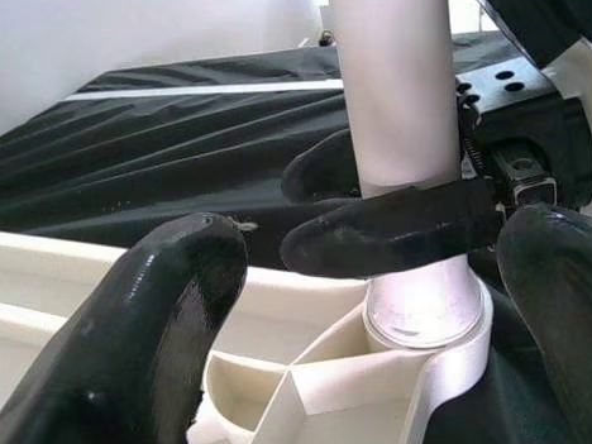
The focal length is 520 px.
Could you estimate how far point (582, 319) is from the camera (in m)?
0.070

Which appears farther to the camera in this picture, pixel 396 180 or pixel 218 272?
pixel 396 180

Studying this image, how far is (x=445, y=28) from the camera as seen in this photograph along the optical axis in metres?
0.141

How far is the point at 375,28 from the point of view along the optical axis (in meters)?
0.140

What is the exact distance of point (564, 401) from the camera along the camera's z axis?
0.247ft

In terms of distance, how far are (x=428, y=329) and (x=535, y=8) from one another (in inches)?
5.35

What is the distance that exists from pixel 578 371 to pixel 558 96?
99mm

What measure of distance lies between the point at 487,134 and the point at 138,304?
11.8 cm

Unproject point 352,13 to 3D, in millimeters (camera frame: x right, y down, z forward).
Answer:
(16, -60, 142)

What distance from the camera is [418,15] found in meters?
0.135

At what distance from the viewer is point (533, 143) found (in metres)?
0.145

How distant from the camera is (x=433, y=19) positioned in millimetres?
137

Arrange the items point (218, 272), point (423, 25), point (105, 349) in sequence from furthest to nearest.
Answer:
1. point (423, 25)
2. point (218, 272)
3. point (105, 349)

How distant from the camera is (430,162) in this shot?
155 mm

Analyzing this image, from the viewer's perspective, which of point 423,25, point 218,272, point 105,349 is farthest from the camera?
point 423,25

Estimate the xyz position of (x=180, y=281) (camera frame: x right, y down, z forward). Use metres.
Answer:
(-0.017, 0.008, 0.073)

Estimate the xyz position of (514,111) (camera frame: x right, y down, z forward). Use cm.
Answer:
(6.5, -3.3, 14.4)

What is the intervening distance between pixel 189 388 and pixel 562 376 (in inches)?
2.25

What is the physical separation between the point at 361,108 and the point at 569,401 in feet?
0.345

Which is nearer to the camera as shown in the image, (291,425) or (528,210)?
(528,210)

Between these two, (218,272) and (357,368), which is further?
(357,368)

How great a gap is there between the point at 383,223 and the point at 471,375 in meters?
0.127

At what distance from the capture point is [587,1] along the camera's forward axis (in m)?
0.119
